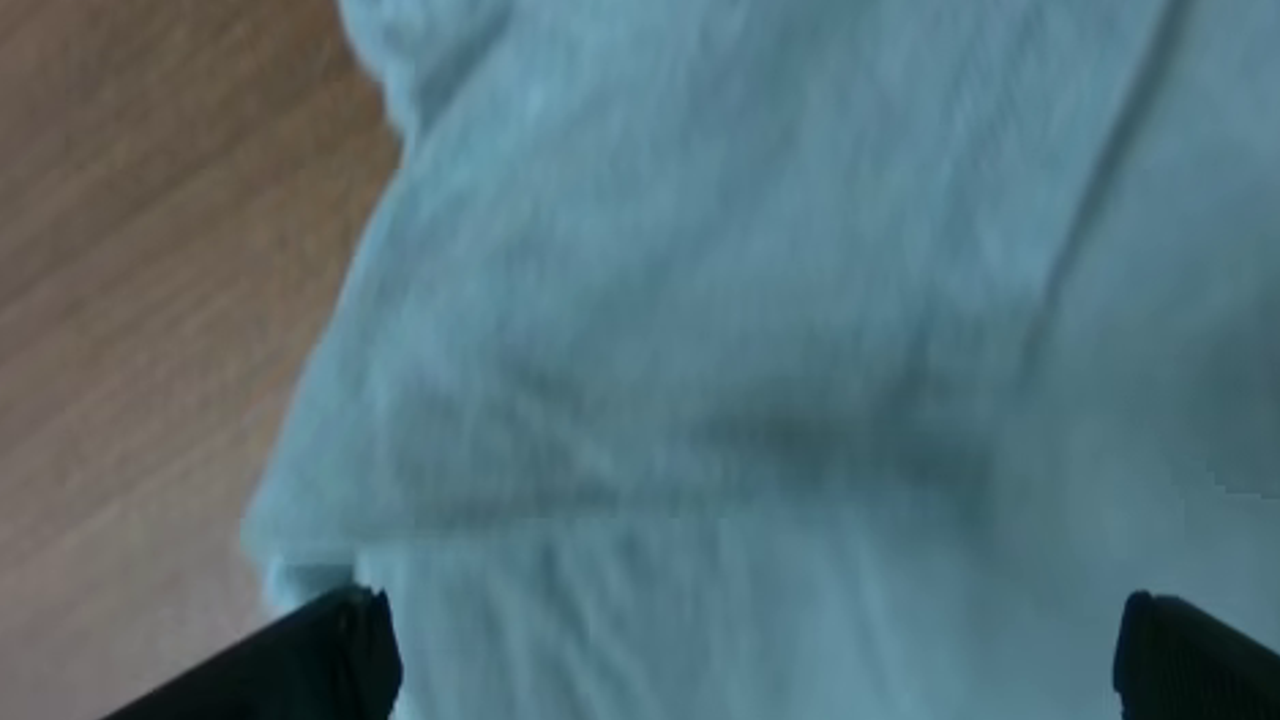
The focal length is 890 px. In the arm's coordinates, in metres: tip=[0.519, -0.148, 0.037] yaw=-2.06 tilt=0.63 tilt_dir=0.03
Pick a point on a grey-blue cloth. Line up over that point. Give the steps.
Grey-blue cloth: pixel (997, 255)
Where the gripper would land: (851, 564)
Gap right in the picture ≈ 0.023 m
Gap up in the picture ≈ 0.047 m
Picture right, in the arm's axes = (cos(yaw), sin(yaw)) = (cos(-2.06), sin(-2.06)) = (-0.470, -0.883)
Picture up, in the arm's axes = (-sin(yaw), cos(yaw)) = (0.883, -0.470)
Move = gap right * picture right + gap up * picture up = 0.023 * (-0.470, -0.883) + 0.047 * (0.883, -0.470) = (0.031, -0.042) m
New position = tip + move = (0.519, -0.148) + (0.031, -0.042) = (0.550, -0.190) m
Distance to move = sqrt(0.031^2 + (-0.042)^2) = 0.052 m
Already lined up (within 0.02 m)? 0.052 >= 0.02, so no
